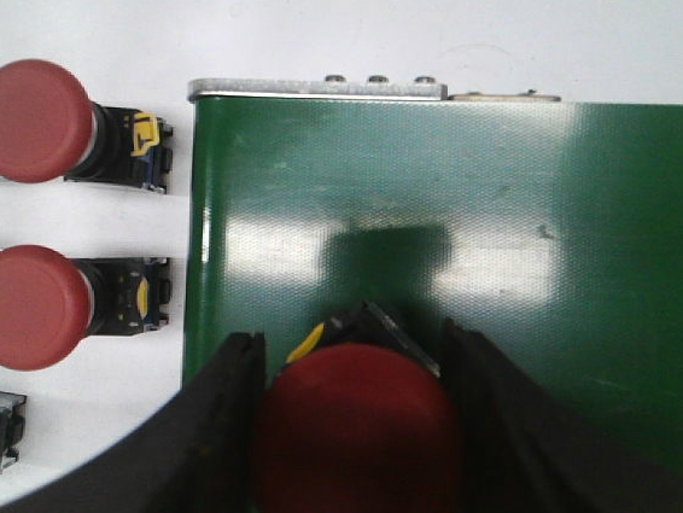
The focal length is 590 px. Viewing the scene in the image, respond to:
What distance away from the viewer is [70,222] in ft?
0.845

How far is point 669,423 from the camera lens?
0.549 feet

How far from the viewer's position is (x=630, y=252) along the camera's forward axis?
169 millimetres

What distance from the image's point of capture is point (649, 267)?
0.168 m

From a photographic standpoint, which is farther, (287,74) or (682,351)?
(287,74)

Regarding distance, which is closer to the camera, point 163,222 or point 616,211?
point 616,211

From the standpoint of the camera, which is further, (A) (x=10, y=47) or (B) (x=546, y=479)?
(A) (x=10, y=47)

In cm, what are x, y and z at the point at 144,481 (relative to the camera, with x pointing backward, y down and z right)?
(-6.9, 2.5, -2.2)

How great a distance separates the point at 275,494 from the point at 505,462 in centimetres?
4.1

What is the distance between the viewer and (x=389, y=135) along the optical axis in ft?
0.575

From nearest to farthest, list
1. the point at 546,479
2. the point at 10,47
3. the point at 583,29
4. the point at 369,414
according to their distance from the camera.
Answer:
the point at 546,479 < the point at 369,414 < the point at 583,29 < the point at 10,47

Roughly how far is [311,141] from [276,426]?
96mm

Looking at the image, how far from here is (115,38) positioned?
0.257m

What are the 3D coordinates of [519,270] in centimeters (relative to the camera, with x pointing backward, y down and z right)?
(-17.2, 0.4, 5.2)

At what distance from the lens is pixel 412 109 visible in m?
0.174

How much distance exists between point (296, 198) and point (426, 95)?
0.049 m

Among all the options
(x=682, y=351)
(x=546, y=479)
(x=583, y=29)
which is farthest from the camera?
(x=583, y=29)

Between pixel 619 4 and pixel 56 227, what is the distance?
253mm

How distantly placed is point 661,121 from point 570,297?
5.7cm

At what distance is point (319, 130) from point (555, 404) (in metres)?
0.112

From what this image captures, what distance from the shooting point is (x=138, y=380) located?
0.256 meters

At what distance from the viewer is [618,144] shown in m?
0.169

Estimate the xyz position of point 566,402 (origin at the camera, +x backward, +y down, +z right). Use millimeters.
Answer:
(-170, 42, 64)
